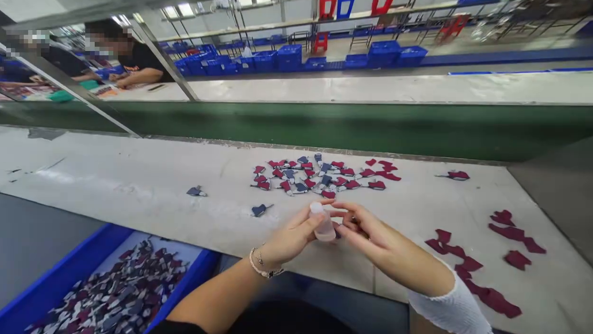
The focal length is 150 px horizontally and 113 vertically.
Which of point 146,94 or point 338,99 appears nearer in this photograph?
point 338,99

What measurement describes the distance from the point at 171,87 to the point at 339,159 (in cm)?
144.5

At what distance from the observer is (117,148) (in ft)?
1.889

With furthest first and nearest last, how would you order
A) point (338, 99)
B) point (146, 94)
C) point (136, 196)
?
point (146, 94) → point (338, 99) → point (136, 196)

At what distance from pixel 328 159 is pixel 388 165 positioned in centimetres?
17.1

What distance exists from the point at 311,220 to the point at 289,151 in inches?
13.15

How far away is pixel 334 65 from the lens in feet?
9.140

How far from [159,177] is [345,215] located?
0.610 metres

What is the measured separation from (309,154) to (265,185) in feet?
0.637

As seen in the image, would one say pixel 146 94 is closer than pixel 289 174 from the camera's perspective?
No

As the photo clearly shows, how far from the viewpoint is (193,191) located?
42.0 cm

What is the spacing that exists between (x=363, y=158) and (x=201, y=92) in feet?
3.607

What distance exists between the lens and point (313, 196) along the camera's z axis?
1.325ft

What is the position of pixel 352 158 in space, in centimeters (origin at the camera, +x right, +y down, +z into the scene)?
(17.4, -3.7, 49.3)

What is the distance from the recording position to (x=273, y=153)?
0.510 meters

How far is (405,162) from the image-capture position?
1.602 ft

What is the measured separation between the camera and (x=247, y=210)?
0.388 m

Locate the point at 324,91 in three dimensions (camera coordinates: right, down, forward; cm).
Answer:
(15.9, -58.4, 86.2)

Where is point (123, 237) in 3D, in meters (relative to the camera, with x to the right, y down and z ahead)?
(-0.693, 0.374, 0.536)

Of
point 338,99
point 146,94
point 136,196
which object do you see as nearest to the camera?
point 136,196

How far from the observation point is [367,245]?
0.195m

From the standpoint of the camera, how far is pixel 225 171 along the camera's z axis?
47.0 cm
